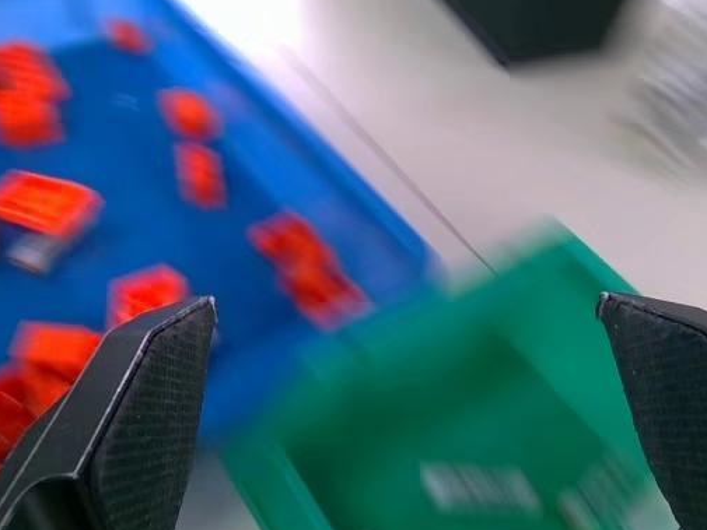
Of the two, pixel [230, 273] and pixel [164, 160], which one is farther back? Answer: pixel [164, 160]
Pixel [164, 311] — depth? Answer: 8.7 cm
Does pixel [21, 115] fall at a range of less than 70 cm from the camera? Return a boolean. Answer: true
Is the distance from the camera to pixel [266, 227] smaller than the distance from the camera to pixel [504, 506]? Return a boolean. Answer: false
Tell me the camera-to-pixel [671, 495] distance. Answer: 8.3 cm
